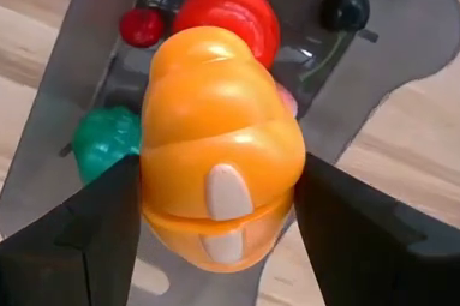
Operator: If this photo were mirrored left-to-right, would the orange toy appear on the right or left of the red ball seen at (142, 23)?
Robot: left
Operator: Which is horizontally closer to the image's right edge, the orange toy or the red ball?
Robot: the orange toy
Operator: Held up at the same distance, which would hide a larger area of the wall behind it, the red ball or the orange toy?
Robot: the orange toy
Operator: For a loop over y counting up from 0 in top-left-origin pixel coordinates, which is reached first, the orange toy or the red ball?
Robot: the red ball
Operator: If the red ball were perfectly sharp in this shot, would any blur on the orange toy come from it being in front of the focus or behind the focus?
Robot: in front of the focus
Operator: If someone subtracted the length of the orange toy from the length of the red ball and got a negative number, did they make an error?
Robot: no
